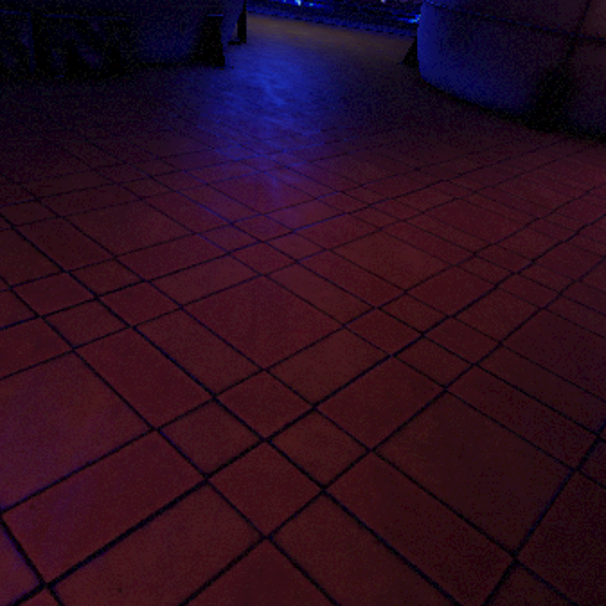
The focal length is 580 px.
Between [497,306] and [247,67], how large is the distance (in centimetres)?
920

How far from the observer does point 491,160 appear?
9075mm

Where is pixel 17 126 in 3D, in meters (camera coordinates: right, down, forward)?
(-3.59, -2.21, 6.87)

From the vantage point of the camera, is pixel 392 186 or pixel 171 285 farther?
pixel 392 186

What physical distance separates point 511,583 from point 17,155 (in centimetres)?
607

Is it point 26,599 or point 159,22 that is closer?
point 26,599

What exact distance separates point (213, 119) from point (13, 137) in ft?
9.74

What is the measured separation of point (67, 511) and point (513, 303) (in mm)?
4053

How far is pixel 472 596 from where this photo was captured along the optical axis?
2771 millimetres

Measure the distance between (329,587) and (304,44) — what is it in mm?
16192

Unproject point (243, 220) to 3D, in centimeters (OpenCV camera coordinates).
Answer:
(-62, -84, 573)

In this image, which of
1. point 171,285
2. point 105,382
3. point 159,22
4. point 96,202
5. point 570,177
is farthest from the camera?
point 159,22

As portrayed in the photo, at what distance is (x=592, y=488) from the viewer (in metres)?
3.51

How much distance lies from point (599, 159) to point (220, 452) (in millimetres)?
9605

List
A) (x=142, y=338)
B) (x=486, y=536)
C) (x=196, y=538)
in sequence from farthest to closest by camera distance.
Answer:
1. (x=142, y=338)
2. (x=486, y=536)
3. (x=196, y=538)

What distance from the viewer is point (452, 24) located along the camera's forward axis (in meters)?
12.4

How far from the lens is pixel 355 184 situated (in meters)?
7.16

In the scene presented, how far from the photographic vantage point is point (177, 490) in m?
2.92

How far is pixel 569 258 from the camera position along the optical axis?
635 cm

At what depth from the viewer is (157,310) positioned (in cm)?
418

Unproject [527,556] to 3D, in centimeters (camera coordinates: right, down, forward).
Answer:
(111, 126, 302)

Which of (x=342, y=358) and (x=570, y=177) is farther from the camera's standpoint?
(x=570, y=177)

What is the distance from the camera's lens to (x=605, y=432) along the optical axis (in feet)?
13.0
